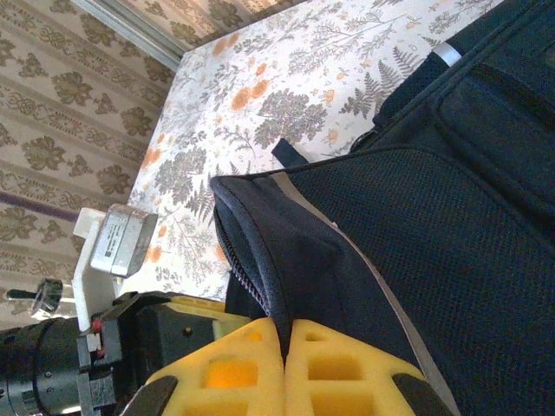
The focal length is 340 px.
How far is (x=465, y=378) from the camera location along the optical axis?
0.455 feet

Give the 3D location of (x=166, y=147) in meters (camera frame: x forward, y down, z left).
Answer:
(0.658, -0.117, 0.222)

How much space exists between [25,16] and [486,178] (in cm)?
78.2

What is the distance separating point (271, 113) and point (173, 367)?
435 millimetres

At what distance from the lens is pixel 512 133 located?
190 millimetres

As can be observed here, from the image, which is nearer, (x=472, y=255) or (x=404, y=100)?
(x=472, y=255)

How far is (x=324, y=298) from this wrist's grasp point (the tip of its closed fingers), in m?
0.03

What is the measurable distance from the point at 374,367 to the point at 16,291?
24.75 inches

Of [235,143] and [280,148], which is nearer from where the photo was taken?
[280,148]

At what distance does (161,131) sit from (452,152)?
610 mm

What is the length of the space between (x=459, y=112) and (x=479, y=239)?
0.277 ft

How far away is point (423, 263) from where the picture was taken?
166 mm

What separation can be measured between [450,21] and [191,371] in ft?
1.27

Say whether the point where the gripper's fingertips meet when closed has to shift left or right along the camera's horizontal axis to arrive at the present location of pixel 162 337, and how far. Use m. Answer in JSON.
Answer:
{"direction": "left", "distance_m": 0.071}

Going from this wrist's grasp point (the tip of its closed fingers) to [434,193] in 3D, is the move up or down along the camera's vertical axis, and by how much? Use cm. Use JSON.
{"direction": "up", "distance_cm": 4.3}

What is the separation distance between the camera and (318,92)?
0.42 metres

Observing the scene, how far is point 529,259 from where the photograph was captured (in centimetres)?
16.4

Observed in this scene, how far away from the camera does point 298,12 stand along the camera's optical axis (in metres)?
0.51

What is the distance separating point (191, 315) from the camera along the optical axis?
20.5 cm

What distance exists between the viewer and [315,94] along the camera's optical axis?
42.5 cm

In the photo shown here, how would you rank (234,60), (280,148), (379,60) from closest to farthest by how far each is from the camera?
(379,60)
(280,148)
(234,60)

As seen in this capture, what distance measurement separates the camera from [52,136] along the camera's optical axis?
652 millimetres

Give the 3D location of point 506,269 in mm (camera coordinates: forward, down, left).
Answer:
(162, 30, -110)

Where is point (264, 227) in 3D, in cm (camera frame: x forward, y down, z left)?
(11.2, 0.7, 0.5)

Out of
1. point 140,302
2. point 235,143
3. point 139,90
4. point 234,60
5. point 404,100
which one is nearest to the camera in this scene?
point 140,302

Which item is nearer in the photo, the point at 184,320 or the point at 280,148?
the point at 184,320

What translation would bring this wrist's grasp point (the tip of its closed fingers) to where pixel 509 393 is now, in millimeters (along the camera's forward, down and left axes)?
(41, 39, -91)
